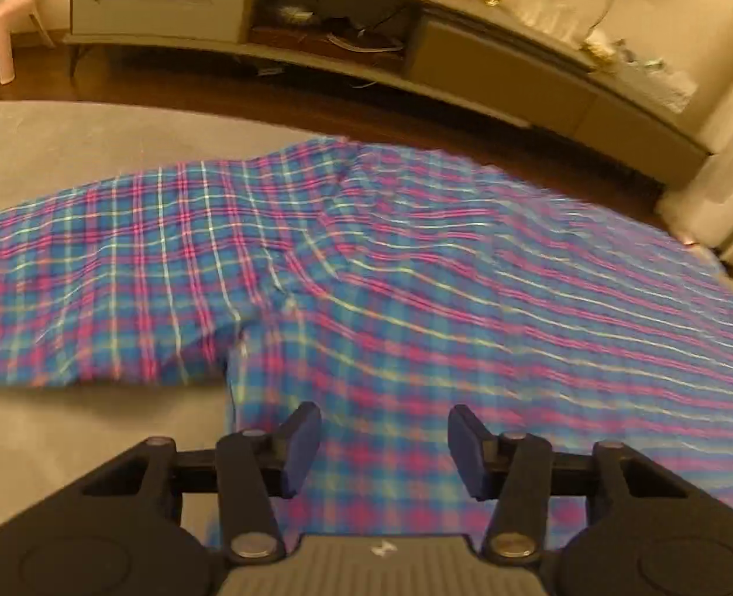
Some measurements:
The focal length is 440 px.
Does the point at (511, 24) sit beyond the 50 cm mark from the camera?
yes

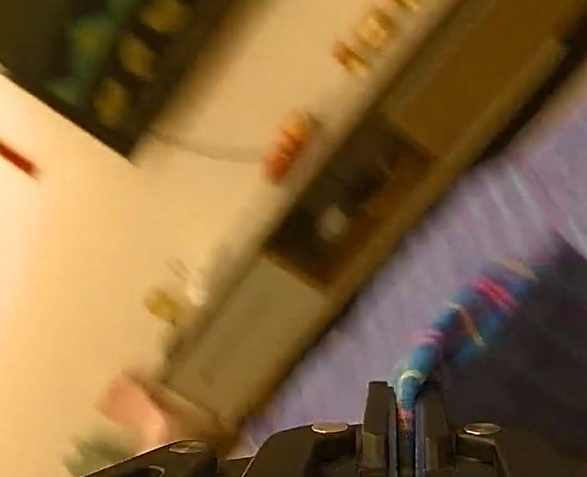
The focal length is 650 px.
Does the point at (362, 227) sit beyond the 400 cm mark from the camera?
no

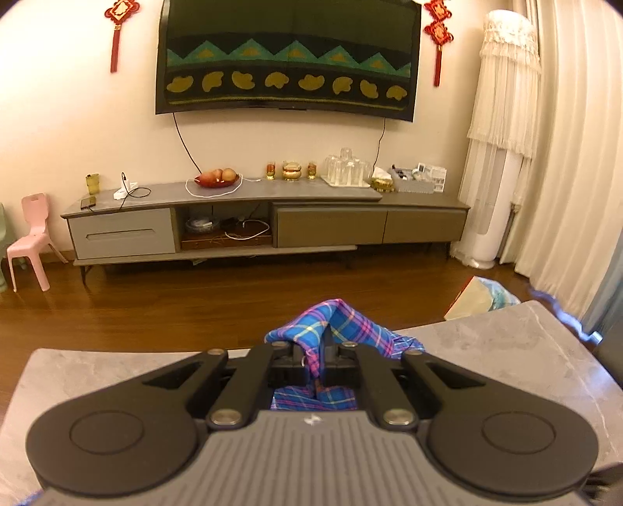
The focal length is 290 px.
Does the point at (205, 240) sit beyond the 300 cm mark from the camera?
no

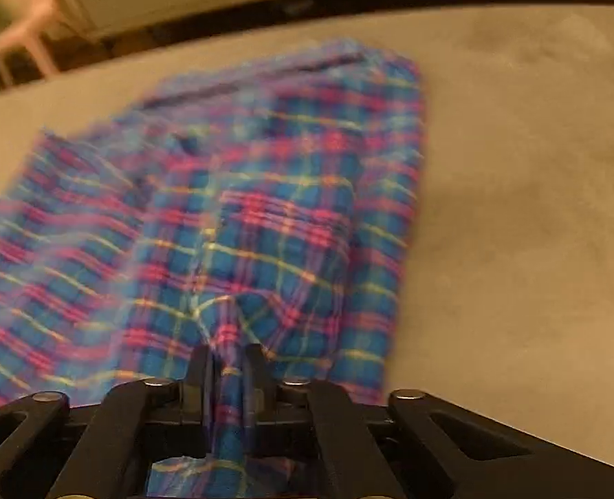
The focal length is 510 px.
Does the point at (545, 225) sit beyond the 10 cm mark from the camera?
yes

